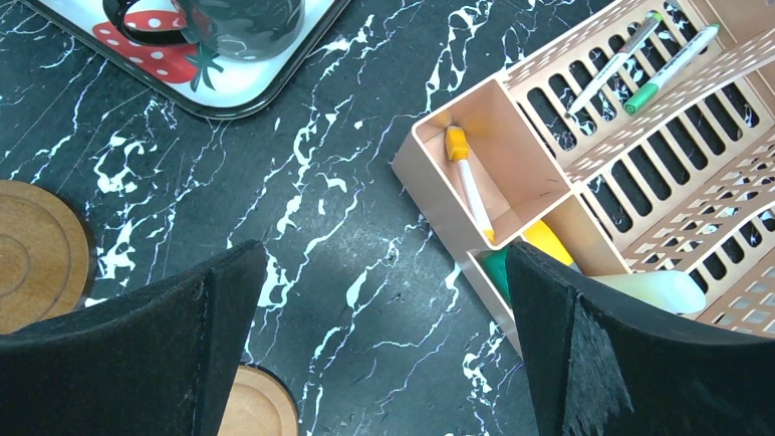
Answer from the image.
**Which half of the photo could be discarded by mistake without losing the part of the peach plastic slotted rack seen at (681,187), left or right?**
left

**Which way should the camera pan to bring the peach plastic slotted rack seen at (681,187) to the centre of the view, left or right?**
right

